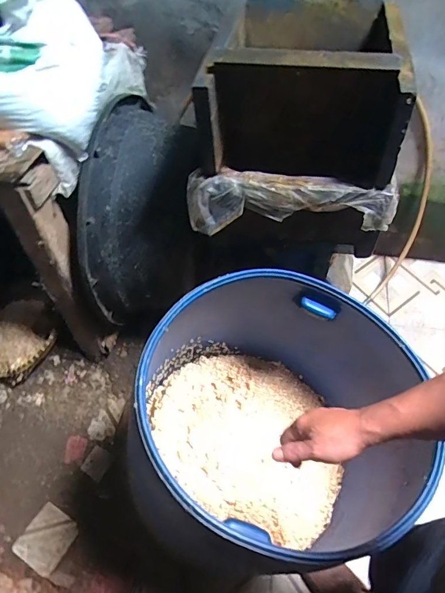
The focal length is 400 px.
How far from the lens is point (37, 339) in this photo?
141.6 centimetres

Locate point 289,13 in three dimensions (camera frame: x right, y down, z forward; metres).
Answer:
(0.148, -0.626, 0.872)

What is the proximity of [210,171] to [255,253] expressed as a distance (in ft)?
0.932

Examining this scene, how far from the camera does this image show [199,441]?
108.0 centimetres

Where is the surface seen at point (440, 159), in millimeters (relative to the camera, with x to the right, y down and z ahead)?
(739, -465, 1325)

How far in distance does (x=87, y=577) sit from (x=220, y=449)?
0.485 meters

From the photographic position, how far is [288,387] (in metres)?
1.233

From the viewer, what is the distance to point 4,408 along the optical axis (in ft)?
4.525

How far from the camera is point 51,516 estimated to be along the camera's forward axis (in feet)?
3.900

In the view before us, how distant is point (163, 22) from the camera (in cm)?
117.1

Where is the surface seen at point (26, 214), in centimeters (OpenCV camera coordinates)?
(-43.9, -18.5, 91.6)

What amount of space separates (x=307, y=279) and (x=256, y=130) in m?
0.336

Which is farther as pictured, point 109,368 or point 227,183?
point 109,368

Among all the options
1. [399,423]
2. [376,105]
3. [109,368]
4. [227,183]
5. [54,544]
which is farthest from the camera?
[109,368]

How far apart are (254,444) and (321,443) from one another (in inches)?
26.47

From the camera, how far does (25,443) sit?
1.301 m

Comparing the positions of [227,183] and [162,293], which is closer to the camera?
[227,183]

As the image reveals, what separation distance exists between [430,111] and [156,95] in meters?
0.852

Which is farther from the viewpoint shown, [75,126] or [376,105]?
[75,126]

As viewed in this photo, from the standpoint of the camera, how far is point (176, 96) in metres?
1.299

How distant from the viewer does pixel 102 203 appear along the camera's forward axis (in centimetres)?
101.3

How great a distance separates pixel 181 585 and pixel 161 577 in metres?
0.067

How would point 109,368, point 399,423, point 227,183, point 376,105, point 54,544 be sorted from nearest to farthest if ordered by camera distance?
point 399,423
point 376,105
point 227,183
point 54,544
point 109,368
